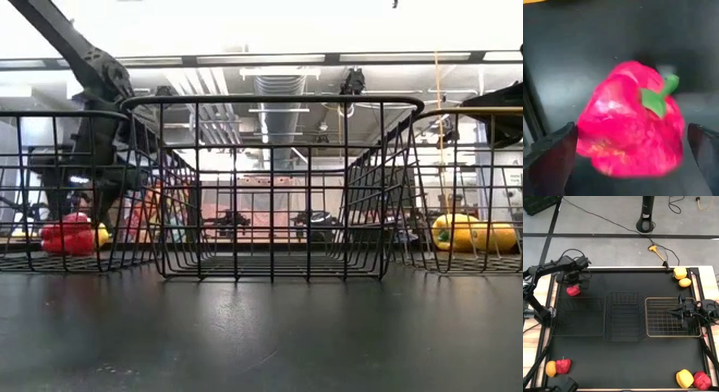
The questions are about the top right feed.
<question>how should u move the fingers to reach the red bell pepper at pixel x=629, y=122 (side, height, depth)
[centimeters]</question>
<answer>left: 0.4 cm / up: 1.0 cm / back: 0.9 cm</answer>
